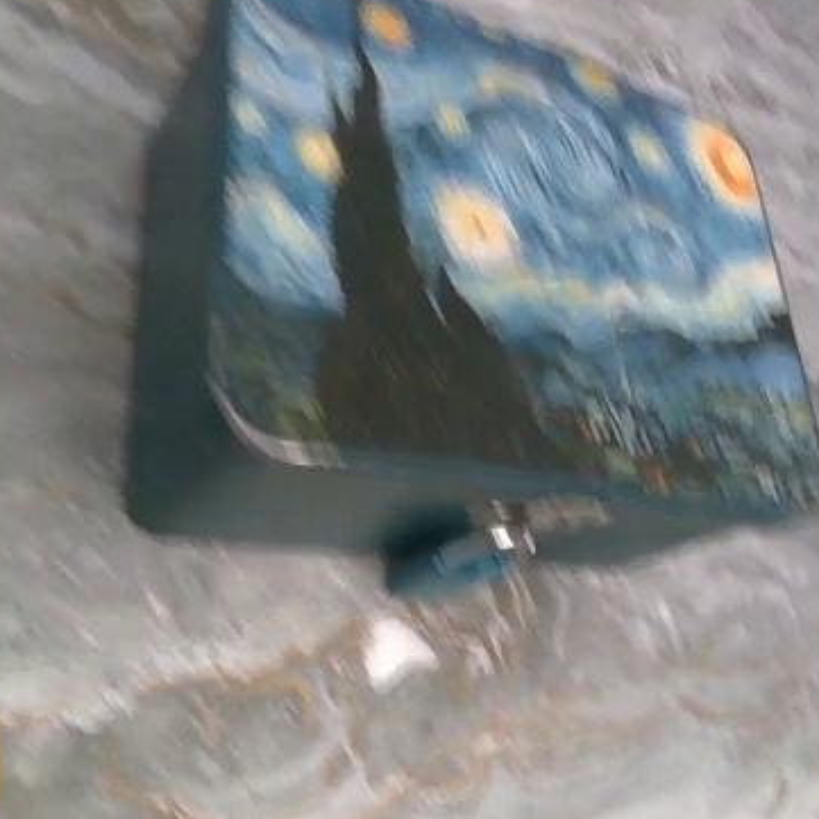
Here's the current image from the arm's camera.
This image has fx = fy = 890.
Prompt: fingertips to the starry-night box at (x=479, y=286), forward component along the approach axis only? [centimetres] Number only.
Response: 12.1

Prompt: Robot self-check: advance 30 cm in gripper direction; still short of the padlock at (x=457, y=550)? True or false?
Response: False

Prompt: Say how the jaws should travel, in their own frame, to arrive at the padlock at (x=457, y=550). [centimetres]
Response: 0.9 to the right, 5.9 down, 11.5 forward

